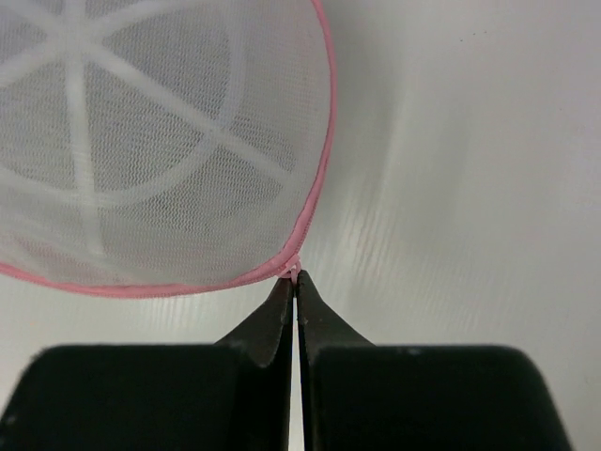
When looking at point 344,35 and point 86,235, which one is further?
point 344,35

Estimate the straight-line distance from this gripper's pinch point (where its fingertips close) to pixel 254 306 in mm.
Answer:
93

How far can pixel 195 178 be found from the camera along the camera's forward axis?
0.110 meters

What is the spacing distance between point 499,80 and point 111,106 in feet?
0.668

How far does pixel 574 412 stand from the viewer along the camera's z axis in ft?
0.761

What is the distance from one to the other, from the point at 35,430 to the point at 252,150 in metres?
0.096

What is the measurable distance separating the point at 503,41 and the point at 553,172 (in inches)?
3.15

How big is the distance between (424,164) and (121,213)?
170mm

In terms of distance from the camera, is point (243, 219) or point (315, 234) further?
point (315, 234)

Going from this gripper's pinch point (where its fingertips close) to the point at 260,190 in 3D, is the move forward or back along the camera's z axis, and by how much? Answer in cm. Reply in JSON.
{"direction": "back", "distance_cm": 2.7}

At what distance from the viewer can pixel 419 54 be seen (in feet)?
0.680

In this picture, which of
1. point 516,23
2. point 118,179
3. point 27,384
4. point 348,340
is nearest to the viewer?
point 27,384

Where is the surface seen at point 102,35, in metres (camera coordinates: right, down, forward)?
(-0.052, -0.051, 0.096)

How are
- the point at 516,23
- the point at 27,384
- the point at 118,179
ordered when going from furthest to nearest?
the point at 516,23
the point at 118,179
the point at 27,384

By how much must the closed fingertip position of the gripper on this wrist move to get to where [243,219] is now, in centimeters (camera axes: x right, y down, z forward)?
(-1.6, -2.3, -2.7)

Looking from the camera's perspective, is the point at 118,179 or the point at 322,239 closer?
the point at 118,179

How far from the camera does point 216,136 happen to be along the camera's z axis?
0.358 feet

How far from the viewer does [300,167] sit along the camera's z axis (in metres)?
0.130

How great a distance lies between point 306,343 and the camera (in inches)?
3.06

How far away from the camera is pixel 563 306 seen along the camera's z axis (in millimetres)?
223

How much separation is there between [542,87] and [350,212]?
0.129 meters

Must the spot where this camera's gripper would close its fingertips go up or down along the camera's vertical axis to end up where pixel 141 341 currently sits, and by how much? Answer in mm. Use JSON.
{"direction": "down", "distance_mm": 56}

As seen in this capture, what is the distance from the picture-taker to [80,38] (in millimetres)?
95

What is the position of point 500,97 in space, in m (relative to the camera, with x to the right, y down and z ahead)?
(0.116, -0.074, 0.208)

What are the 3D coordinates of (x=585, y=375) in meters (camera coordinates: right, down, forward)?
(0.180, 0.093, 0.228)

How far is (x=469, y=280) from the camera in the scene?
0.224m

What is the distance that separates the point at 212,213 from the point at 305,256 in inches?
4.63
